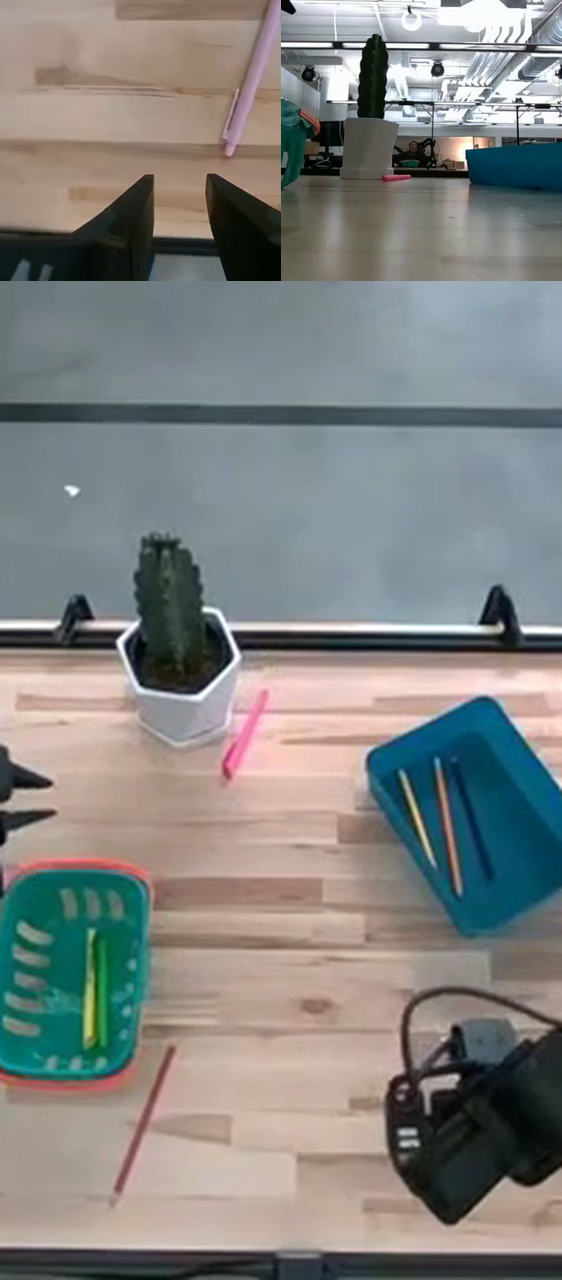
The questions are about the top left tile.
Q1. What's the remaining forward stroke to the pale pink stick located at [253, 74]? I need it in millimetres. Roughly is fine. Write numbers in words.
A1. Eighty-seven millimetres

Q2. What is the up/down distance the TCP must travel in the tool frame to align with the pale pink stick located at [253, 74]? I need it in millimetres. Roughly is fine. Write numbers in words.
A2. Up by thirty-six millimetres

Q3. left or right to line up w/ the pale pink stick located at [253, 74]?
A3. Right

